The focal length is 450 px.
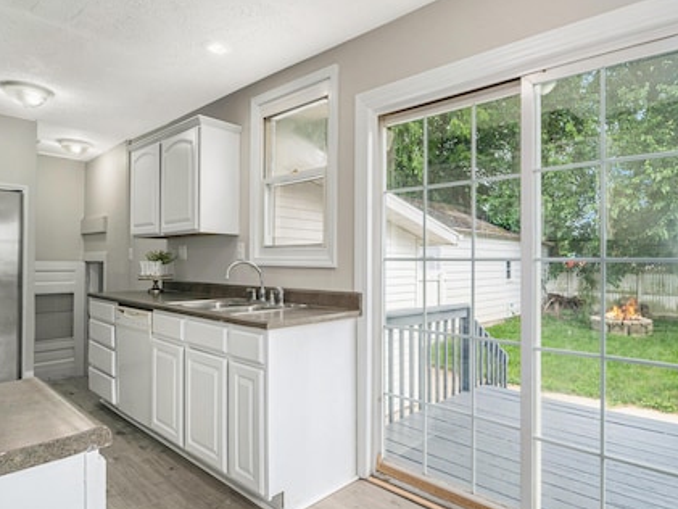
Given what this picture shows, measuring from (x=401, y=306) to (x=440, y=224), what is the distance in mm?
492

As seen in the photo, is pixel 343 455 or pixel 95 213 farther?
pixel 95 213

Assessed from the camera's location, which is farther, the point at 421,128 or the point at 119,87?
the point at 119,87

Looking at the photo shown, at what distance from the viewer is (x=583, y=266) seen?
5.71ft

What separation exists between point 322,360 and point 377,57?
5.39 feet

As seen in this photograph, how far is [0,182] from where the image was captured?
13.3 feet

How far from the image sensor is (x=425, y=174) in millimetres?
2336

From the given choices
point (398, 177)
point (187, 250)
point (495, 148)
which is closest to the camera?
point (495, 148)

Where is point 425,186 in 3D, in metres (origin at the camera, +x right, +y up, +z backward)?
(0.46, 0.36, -2.33)

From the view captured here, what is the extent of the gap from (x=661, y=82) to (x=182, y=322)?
2.52 metres

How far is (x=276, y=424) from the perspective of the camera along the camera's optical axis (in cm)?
210

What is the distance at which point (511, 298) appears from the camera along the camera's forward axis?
1979 millimetres

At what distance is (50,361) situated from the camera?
15.7 ft

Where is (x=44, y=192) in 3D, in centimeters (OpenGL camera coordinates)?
(-326, 69, -529)

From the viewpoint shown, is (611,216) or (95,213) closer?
(611,216)

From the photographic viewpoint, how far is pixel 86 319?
496 cm

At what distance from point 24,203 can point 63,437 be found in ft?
13.7

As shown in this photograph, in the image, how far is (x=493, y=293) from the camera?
6.75 feet

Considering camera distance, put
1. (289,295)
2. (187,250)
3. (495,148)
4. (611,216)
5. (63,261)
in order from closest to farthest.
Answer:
1. (611,216)
2. (495,148)
3. (289,295)
4. (187,250)
5. (63,261)

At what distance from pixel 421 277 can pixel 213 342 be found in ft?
3.69

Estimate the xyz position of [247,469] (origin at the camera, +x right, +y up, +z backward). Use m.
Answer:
(-0.42, -1.01, -2.16)

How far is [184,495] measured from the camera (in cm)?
234

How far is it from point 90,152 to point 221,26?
3.39 metres
